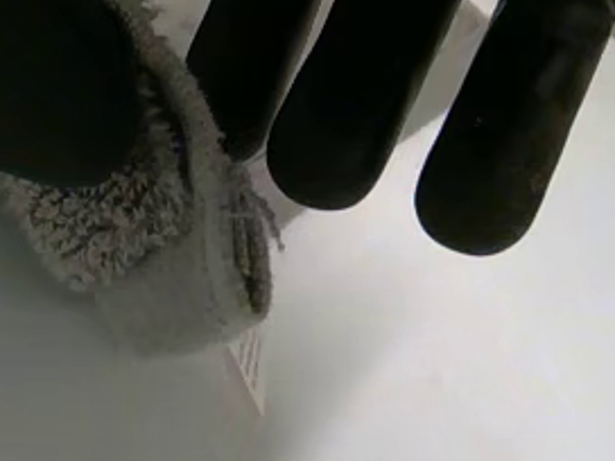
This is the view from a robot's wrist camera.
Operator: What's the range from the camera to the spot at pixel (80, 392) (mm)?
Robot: 163 millimeters
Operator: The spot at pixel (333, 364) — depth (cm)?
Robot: 21.5 centimeters
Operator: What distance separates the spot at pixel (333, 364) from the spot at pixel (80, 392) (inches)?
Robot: 2.8 inches
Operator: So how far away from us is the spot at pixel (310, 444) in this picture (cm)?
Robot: 19.3 centimeters
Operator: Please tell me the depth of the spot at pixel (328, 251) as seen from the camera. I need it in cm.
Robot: 24.3 centimeters
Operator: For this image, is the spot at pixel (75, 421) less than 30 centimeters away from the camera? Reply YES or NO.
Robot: YES
